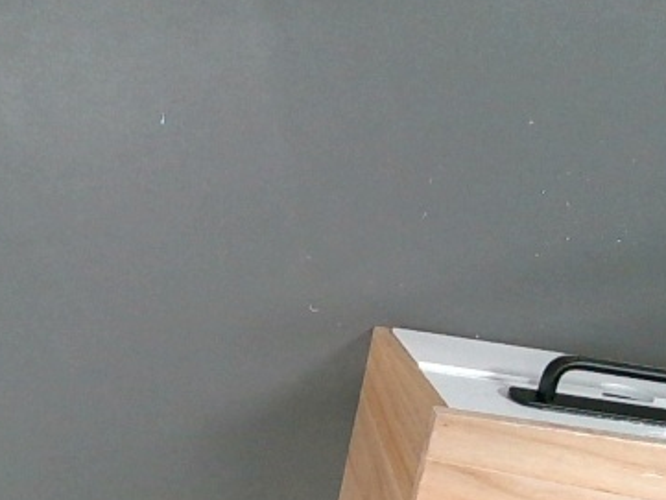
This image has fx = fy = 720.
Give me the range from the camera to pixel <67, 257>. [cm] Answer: 59.6
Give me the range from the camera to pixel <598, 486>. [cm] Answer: 44.9
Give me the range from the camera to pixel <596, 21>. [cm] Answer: 62.5
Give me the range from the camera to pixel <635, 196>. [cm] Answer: 64.9
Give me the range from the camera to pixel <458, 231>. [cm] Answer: 63.5
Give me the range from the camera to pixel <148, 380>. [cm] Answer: 62.0
